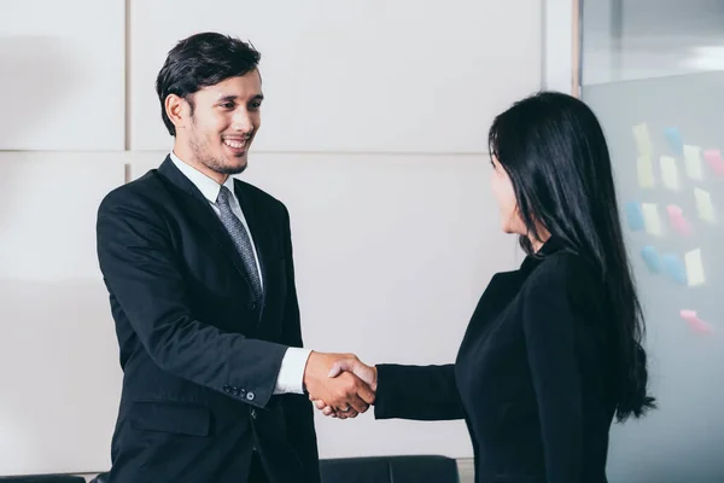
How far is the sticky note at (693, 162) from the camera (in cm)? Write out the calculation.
Edges: (691, 145), (694, 180)
Physical span ≈ 11.2 cm
Apparent span = √((694 − 691)² + (180 − 145)²) = 35 px
Focal length ≈ 1010 px
Depth = focal length × physical span / apparent span = 1010 × 11.2 / 35 = 323.2 cm
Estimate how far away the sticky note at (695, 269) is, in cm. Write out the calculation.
Edges: (692, 249), (697, 285)
Physical span ≈ 11.7 cm
Apparent span = √((697 − 692)² + (285 − 249)²) = 36 px
Depth = focal length × physical span / apparent span = 1010 × 11.7 / 36 = 328.2 cm
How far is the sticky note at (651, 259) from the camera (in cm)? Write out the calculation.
Edges: (645, 246), (658, 273)
Physical span ≈ 9.5 cm
Apparent span = √((658 − 645)² + (273 − 246)²) = 30 px
Depth = focal length × physical span / apparent span = 1010 × 9.5 / 30 = 319.8 cm
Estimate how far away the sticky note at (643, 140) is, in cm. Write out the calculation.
Edges: (639, 123), (646, 155)
Physical span ≈ 10.2 cm
Apparent span = √((646 − 639)² + (155 − 123)²) = 33 px
Depth = focal length × physical span / apparent span = 1010 × 10.2 / 33 = 312.2 cm
